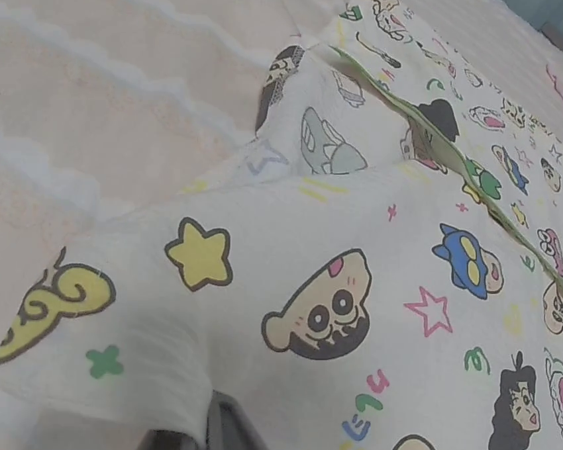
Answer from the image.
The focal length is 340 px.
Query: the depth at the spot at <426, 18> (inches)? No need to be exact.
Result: I'd say 17 in.
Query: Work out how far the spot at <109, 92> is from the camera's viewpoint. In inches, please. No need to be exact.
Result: Around 6 in.
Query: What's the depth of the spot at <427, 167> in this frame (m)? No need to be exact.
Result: Roughly 0.19 m.
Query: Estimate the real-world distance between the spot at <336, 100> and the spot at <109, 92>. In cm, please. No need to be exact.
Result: I'd say 13 cm.
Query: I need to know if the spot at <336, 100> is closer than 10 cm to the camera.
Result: no
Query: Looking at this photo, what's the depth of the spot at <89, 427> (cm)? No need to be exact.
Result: The depth is 9 cm.
